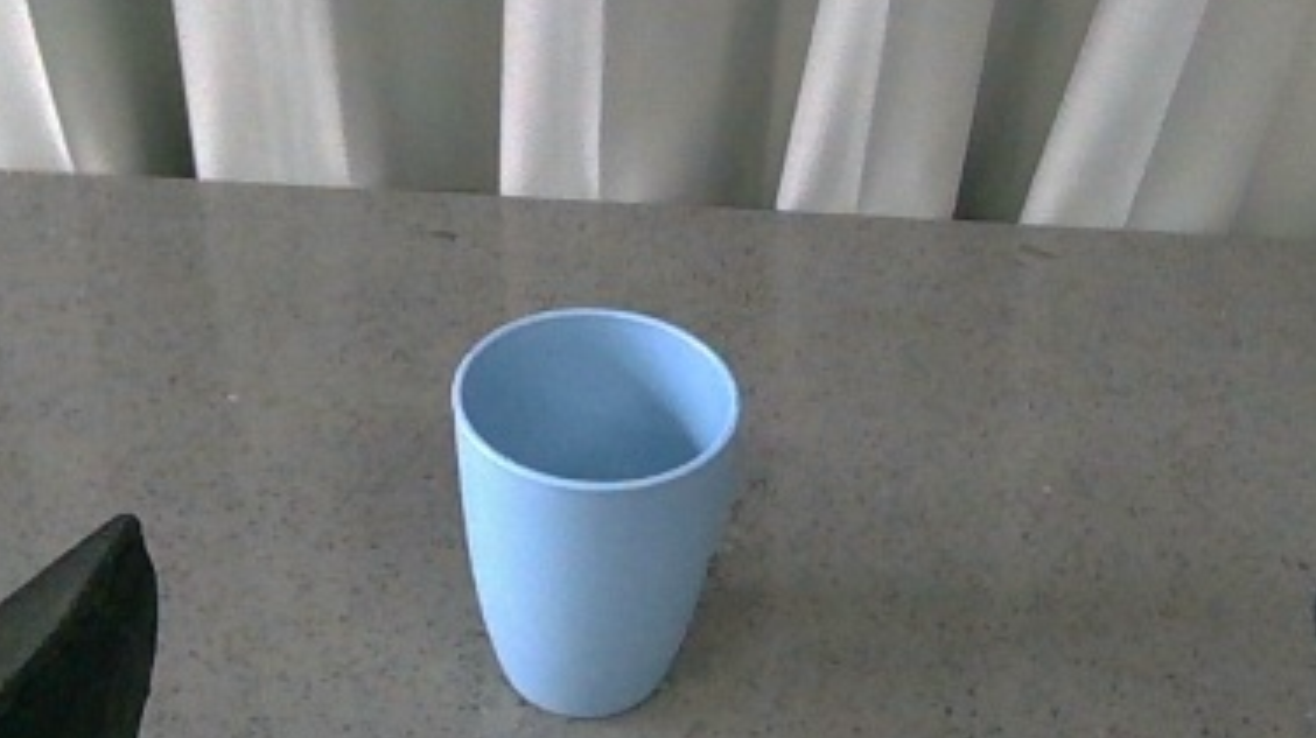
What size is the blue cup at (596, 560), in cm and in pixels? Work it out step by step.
True size ≈ 12.0 cm
Edges: (596, 309), (596, 718)
Apparent size = 718 - 309 = 409 px
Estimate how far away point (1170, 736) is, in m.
0.418
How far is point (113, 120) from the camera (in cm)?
68.7
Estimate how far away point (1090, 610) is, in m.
0.460
